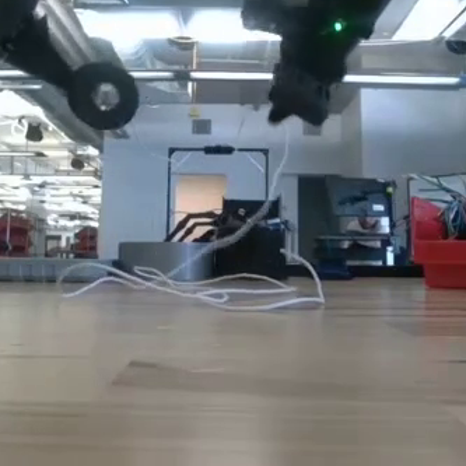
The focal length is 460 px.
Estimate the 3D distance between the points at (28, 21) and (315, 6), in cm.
25.7
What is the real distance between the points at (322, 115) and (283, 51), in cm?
11.9
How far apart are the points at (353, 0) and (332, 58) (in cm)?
5.3
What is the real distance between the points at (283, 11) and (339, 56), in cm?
6.6
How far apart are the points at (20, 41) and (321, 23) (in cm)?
27.1
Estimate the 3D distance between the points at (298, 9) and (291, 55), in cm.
6.7
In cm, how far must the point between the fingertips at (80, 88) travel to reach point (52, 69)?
3.5
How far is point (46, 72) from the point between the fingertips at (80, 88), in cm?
3.9
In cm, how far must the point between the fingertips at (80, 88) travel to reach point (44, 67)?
4.2
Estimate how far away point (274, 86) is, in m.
0.38
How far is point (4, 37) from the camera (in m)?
0.36
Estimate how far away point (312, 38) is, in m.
0.41
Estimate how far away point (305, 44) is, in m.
0.42
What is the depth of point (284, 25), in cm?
40.3
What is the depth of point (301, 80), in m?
0.38
